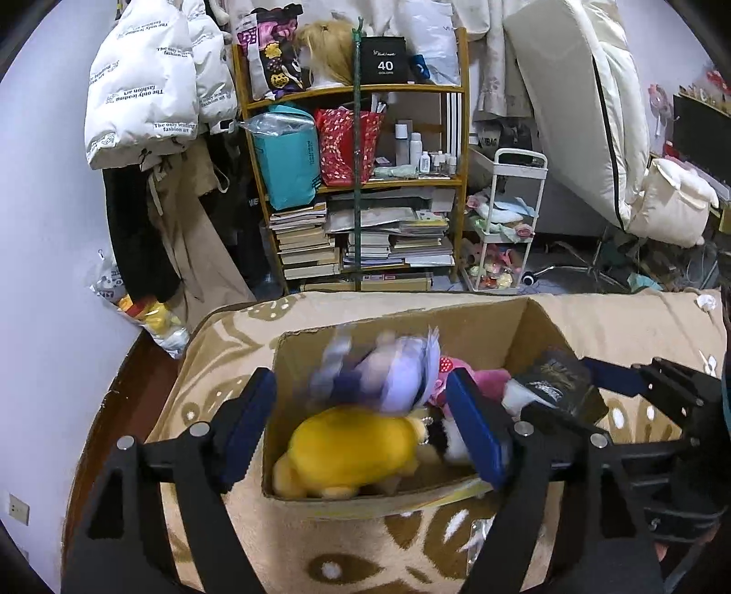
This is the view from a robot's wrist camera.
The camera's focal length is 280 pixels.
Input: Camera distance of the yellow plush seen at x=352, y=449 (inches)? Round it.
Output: 6
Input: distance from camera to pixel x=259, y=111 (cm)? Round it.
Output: 68
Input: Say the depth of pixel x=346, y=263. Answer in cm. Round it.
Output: 103
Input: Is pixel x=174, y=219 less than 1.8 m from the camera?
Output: Yes
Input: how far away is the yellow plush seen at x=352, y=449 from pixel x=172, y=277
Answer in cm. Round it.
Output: 88
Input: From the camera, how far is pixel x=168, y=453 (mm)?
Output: 62
